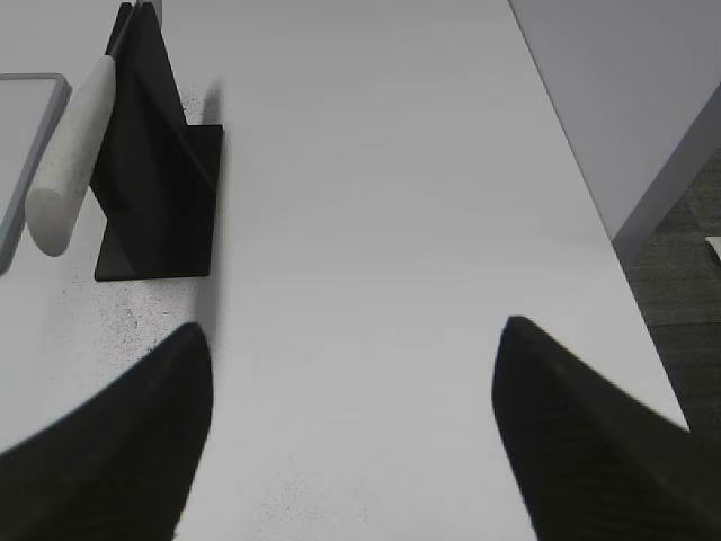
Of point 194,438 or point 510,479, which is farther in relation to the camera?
point 510,479

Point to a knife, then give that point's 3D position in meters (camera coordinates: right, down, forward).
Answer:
(69, 168), at (-0.136, -0.037, 0.257)

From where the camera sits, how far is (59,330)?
1.197ft

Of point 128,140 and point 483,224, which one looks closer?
point 128,140

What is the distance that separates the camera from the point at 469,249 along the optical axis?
414mm

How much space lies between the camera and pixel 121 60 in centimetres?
33.4

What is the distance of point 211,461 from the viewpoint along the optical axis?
1.048 feet

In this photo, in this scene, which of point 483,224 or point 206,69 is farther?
point 206,69

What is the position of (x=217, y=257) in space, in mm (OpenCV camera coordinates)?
(-105, 6, 403)

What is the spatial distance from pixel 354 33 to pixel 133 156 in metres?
0.309

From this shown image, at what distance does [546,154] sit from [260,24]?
0.317 m

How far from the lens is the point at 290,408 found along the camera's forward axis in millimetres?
339

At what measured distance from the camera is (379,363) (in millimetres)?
359

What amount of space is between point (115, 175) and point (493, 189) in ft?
0.919

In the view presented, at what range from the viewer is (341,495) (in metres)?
0.311

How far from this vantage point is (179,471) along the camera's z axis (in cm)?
9.8

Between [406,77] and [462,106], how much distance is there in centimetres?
6.4

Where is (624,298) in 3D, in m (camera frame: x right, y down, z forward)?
(0.185, 0.034, 0.394)

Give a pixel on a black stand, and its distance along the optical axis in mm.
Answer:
[153,193], 371 mm
